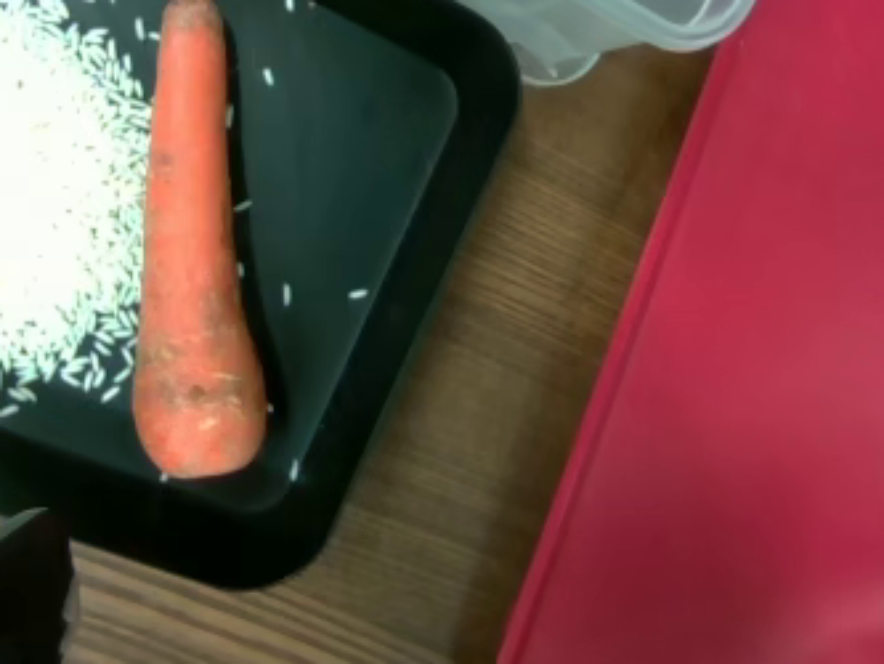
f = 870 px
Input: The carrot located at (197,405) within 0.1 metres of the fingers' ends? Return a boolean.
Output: False
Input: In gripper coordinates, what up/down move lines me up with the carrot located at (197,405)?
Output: 0.075 metres down
